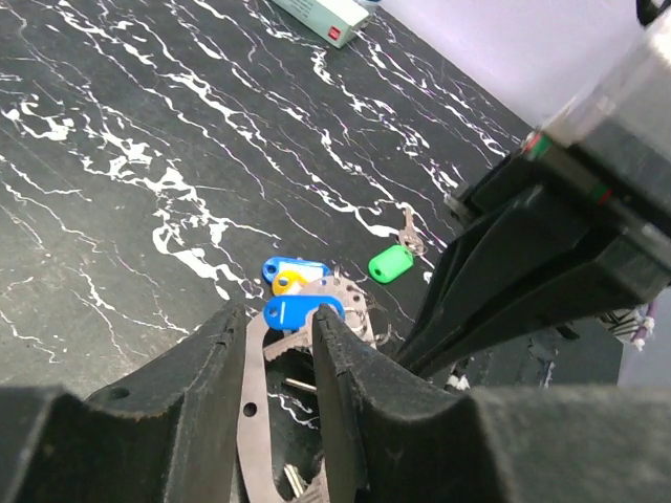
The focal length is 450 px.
1. what depth is the spot at pixel (x=180, y=23) at
About 0.424 meters from the camera.
2. depth from camera for the spot at pixel (x=204, y=237)
It's roughly 0.300 meters from the lens.
3. How far from the spot at pixel (x=291, y=405) is the spot at pixel (x=180, y=23)?
My estimate is 0.371 meters.
4. Straight-line distance, the spot at pixel (x=382, y=342) to the spot at pixel (x=204, y=237)?
It's about 0.143 meters.
5. Which of the spot at pixel (x=382, y=342) and the spot at pixel (x=413, y=248) is at the greater distance from the camera?
The farther one is the spot at pixel (x=413, y=248).
6. camera to the spot at pixel (x=256, y=433) distance pls
The camera is 0.238 meters from the spot at pixel (x=256, y=433).
